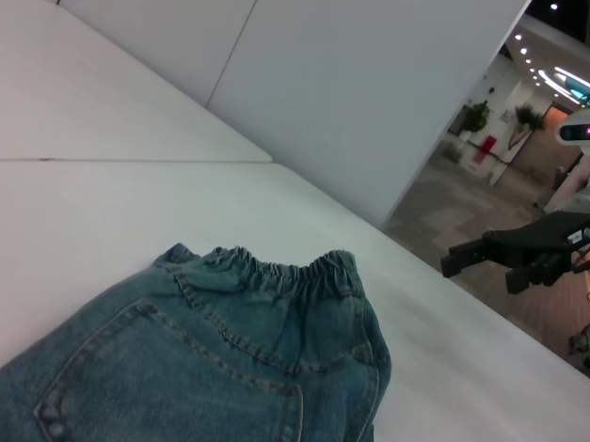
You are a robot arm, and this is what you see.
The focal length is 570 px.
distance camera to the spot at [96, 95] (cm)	77.8
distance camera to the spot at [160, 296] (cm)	36.0
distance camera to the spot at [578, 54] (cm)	507.9
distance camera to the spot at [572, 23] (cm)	518.4
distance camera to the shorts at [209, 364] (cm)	35.4
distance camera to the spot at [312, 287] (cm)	43.9
